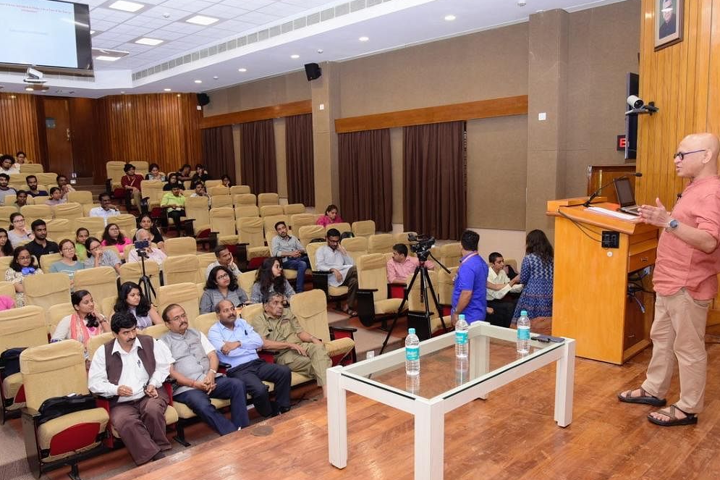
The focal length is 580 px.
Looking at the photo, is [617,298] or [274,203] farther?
[274,203]

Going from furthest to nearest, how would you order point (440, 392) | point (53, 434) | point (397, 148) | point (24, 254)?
point (397, 148) > point (24, 254) > point (53, 434) > point (440, 392)

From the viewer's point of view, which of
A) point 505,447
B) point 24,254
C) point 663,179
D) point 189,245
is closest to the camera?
point 505,447

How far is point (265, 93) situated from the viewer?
1250 cm

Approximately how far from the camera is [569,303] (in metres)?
3.97

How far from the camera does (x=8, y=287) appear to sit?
5176 millimetres

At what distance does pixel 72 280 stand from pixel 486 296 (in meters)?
4.15

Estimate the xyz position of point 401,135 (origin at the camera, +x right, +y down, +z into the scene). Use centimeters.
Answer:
(71, -177, 1000)

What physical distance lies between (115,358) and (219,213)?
5367 millimetres

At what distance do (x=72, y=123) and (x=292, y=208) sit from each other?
9682mm

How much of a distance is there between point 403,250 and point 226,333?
2652 mm

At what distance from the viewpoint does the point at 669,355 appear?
10.1ft

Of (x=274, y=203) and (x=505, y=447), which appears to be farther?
(x=274, y=203)

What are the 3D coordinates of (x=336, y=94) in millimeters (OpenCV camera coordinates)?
(-429, -2678, 10852)

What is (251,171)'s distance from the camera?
43.0 ft

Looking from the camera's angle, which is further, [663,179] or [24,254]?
[24,254]

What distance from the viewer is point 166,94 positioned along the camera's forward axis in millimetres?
14441

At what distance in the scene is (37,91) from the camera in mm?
13526

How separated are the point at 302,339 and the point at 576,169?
4.73m

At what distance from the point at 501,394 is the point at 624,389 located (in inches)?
28.4

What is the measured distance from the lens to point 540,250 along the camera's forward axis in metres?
5.05

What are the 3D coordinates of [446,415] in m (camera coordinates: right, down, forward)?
(0.48, 0.98, 3.23)

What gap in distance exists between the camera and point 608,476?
100 inches
